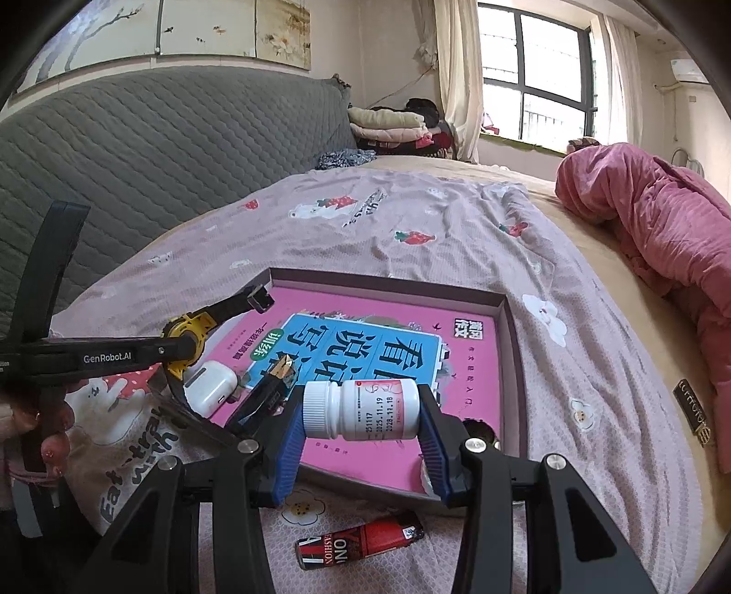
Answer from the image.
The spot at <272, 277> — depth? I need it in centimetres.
about 36.7 cm
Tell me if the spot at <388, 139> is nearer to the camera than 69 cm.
no
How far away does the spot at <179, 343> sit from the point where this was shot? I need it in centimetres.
about 18.3 cm
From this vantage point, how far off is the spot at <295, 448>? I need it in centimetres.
about 8.6 cm
